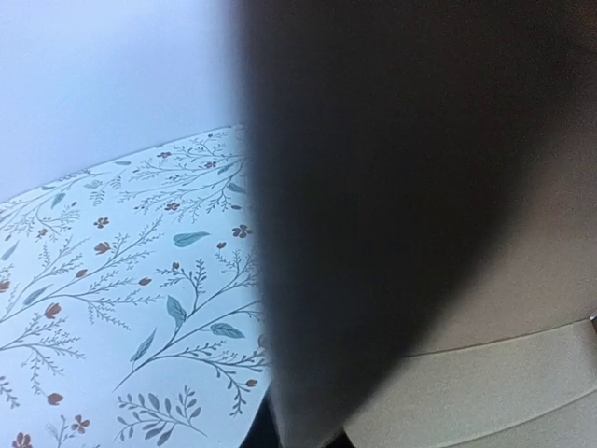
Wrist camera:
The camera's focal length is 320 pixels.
- nearer of the spot at pixel (x=519, y=429) and the spot at pixel (x=123, y=144): the spot at pixel (x=519, y=429)
- the spot at pixel (x=101, y=142) z-depth: 35.5cm
- range the spot at pixel (x=123, y=144) to the spot at pixel (x=424, y=433): 44.4cm
- the spot at pixel (x=97, y=393) z-depth: 14.5cm
- depth reading for the spot at pixel (x=85, y=67): 29.4cm
- closer one (the spot at pixel (x=424, y=433), the spot at pixel (x=148, y=243)): the spot at pixel (x=424, y=433)
- measured distance the spot at pixel (x=97, y=393) to the spot at pixel (x=519, y=429): 25.5cm
